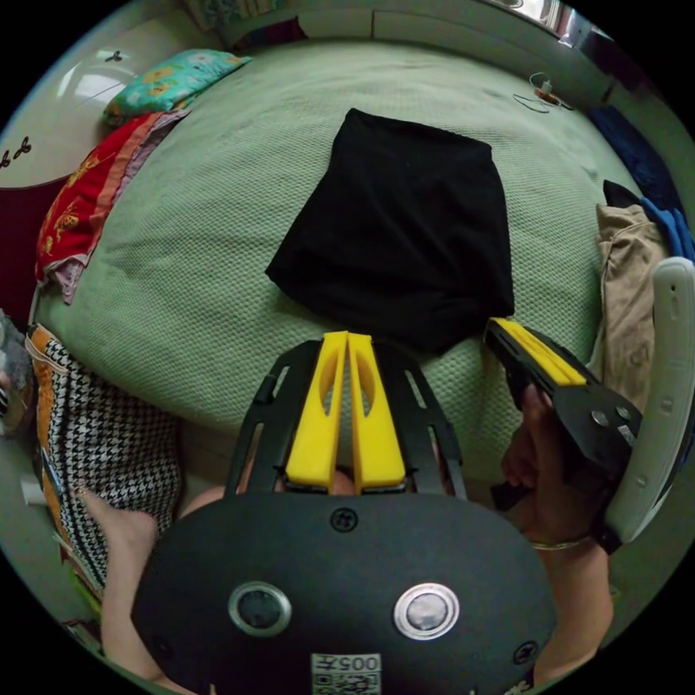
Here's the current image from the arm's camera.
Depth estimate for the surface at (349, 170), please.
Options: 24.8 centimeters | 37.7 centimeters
24.8 centimeters
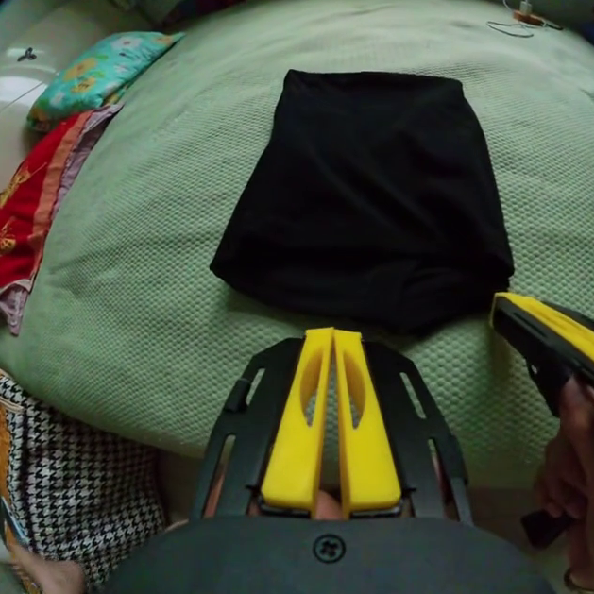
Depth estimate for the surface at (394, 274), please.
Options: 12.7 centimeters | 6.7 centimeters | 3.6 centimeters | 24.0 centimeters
24.0 centimeters
